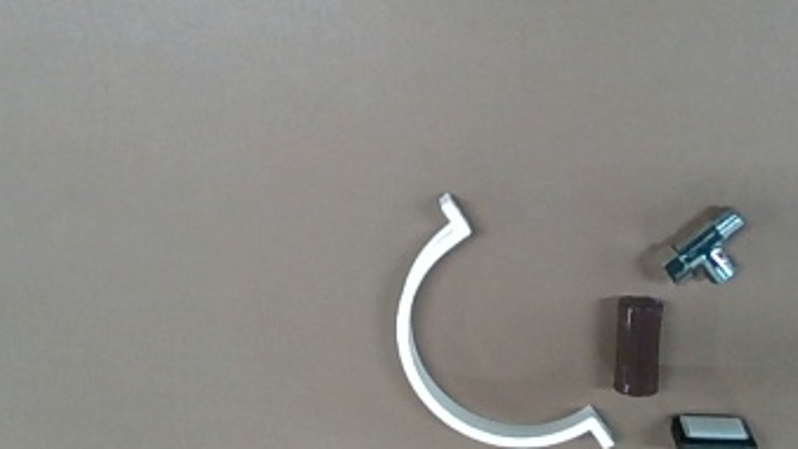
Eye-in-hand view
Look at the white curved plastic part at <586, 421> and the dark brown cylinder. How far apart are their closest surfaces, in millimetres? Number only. 20
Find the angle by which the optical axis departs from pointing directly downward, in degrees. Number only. 11
